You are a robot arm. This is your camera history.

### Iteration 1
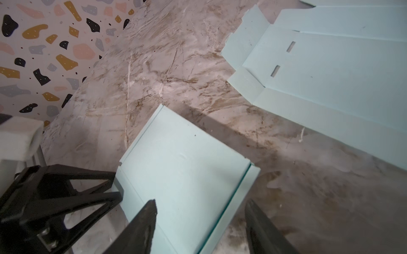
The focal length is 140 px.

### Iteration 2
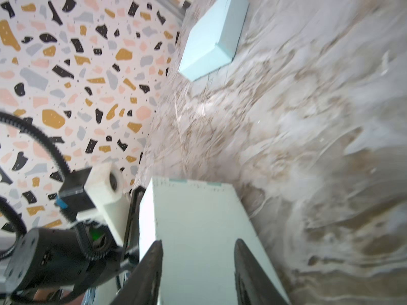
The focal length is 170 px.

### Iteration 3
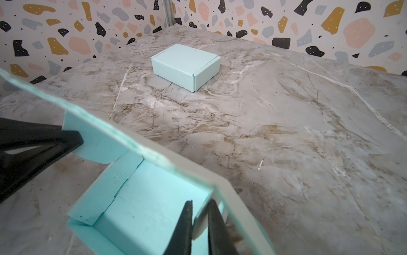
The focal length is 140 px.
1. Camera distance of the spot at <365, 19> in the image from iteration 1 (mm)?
183 mm
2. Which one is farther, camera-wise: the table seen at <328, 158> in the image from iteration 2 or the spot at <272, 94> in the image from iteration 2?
the spot at <272, 94> in the image from iteration 2
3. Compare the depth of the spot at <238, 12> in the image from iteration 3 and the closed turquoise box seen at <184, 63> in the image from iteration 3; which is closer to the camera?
the closed turquoise box seen at <184, 63> in the image from iteration 3
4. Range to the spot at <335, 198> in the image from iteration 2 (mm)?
134 mm
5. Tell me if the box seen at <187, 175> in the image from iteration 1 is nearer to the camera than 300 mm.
yes
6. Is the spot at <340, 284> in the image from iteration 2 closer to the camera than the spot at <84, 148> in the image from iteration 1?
yes
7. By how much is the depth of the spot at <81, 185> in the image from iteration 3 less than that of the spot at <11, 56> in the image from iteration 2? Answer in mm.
273 mm
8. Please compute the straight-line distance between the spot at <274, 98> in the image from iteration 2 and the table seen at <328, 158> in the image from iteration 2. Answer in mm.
91 mm
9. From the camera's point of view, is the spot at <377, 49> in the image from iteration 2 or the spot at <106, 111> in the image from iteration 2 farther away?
the spot at <106, 111> in the image from iteration 2
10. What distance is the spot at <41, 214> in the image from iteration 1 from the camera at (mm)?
131 mm
